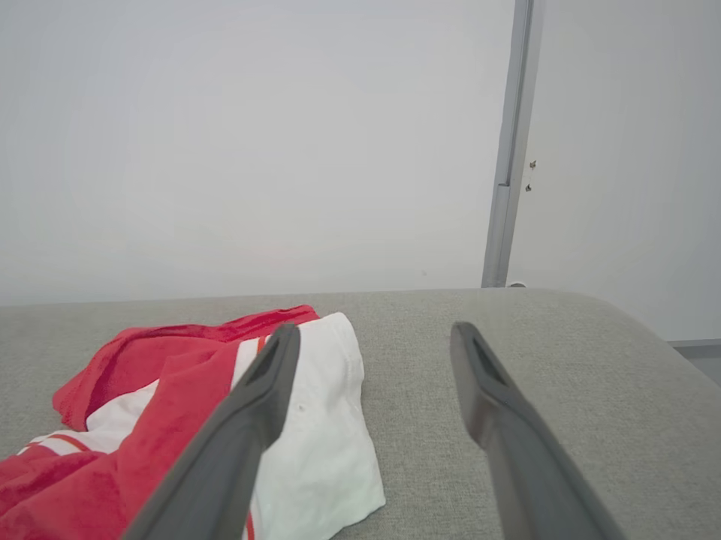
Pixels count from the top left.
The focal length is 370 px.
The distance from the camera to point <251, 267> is 62cm.
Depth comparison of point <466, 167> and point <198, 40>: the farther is point <466, 167>.
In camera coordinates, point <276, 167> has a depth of 55cm.
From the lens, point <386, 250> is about 62cm away.
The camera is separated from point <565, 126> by 59cm.
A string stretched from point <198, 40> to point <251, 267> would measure 33cm.
